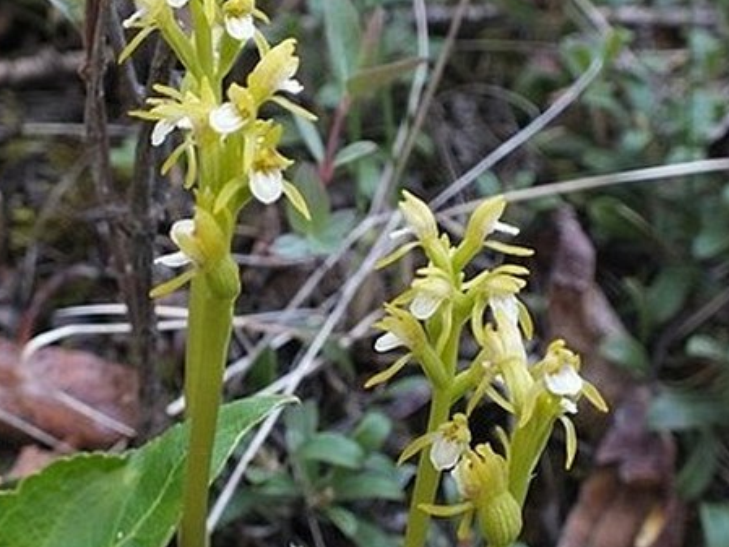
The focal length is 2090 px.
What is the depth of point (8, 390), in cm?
42.5
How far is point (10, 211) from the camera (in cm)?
46.7
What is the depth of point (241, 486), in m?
0.411
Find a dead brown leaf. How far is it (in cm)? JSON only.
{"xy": [583, 305], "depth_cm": 46.3}
